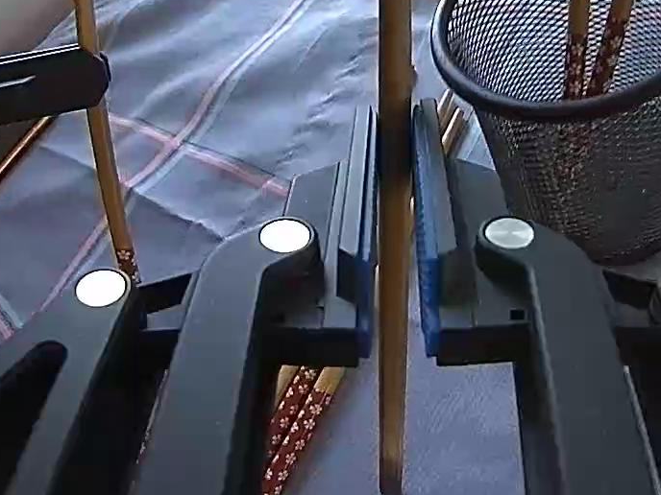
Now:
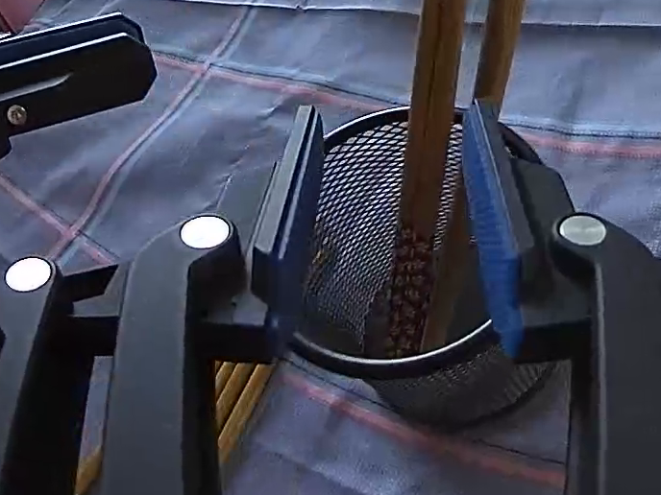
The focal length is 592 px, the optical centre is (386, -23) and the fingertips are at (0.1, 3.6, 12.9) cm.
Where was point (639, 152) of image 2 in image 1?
out of view
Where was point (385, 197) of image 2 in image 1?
[551, 5]
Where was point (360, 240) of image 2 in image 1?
[525, 50]
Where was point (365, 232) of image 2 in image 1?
[531, 35]
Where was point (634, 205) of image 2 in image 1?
out of view
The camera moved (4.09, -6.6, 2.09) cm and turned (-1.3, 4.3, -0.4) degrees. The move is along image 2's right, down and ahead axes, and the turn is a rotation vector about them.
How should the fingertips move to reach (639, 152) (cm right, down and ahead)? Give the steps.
Same point in image 1: out of view, so can't triangulate
Estimated depth ≈ 24.2 cm
Right of the camera ≈ 11.5 cm
Down from the camera ≈ 7.9 cm
From the fingertips = (right, down, depth) - fingertips = (11.5, 7.9, 24.2) - (0.1, 3.6, 12.9) = (11.4, 4.3, 11.3) cm
Would closing now pinch that exact spot? no
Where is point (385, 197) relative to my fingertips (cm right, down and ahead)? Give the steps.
Same point in image 1: (551, 5)
Lens distortion: small
Without the rotation = (551, 5) rotated by (1.3, -4.3, 0.4) degrees = (504, -8)
Parallax in y = -8 - 197 = -205 px
Pixels from centre = -8 - (-23) = 15 px
Depth = (focal length * move down - pixels from centre * move ahead) / parallax = (592 * (-6.6) - 15 * 2.09) / (-205) = (-3907.2 - 31.35) / (-205) = -3938.55 / (-205) = 19.2 cm
Right of the camera ≈ 0.0 cm
Down from the camera ≈ 7.5 cm
From the fingertips = (right, down, depth) - fingertips = (0.0, 7.5, 19.2) - (0.1, 3.6, 12.9) = (-0.1, 3.9, 6.3) cm
Would closing now pinch that exact spot? no
